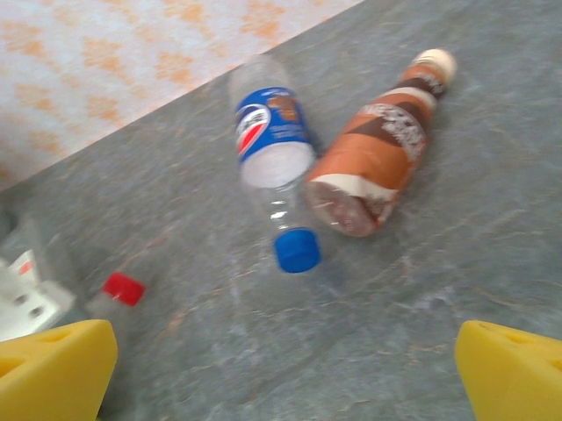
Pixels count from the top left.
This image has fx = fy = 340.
- If someone said the white cap at x=435, y=56 is to the right of the blue cap at x=297, y=250 in this photo, would they be right?
= yes
- If you rotated the image a full 360 degrees, which side of the white cap at x=435, y=56 would the blue-labelled bottle at x=276, y=153 be on, right or left?
= left
